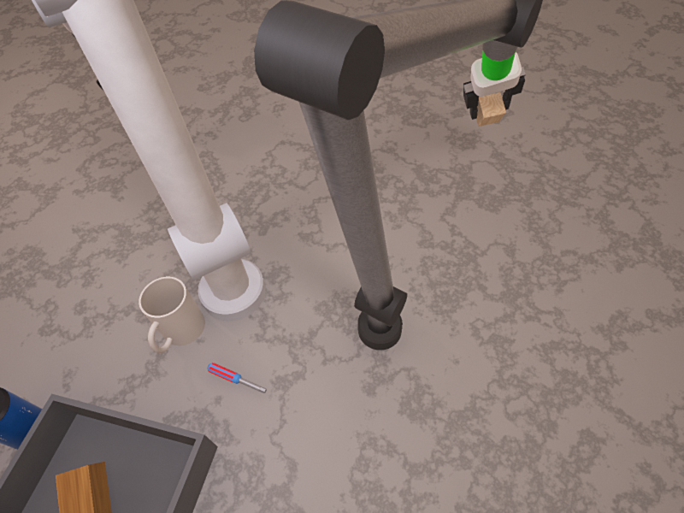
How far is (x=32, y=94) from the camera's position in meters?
1.307

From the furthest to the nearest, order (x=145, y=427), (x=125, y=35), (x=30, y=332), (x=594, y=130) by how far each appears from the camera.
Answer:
(x=594, y=130)
(x=30, y=332)
(x=145, y=427)
(x=125, y=35)

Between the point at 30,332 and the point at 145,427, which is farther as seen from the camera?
the point at 30,332

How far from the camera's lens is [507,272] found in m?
0.905

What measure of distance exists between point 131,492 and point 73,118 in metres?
0.972

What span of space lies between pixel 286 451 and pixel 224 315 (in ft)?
0.859

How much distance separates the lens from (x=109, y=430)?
0.767 m

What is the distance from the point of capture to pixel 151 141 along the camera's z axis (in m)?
0.580

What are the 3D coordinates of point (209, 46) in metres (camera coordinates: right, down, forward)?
(-0.397, -0.626, 1.401)

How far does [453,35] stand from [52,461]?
32.65 inches

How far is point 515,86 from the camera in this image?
2.438ft

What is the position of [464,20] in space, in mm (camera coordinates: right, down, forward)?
(112, -215, 428)

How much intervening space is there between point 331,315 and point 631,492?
53.3 centimetres

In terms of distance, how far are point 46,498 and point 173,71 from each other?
1090 mm

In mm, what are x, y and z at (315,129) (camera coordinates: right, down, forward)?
(-19, -94, 349)

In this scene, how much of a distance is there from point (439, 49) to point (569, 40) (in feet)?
3.820

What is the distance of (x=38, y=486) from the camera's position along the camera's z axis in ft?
2.373

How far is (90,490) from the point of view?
631 mm

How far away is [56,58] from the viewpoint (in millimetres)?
1404

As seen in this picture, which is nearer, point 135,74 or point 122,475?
point 135,74

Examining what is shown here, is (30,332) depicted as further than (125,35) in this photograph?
Yes

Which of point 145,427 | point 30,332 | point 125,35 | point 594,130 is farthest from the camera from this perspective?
point 594,130

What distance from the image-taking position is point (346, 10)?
1.479 meters
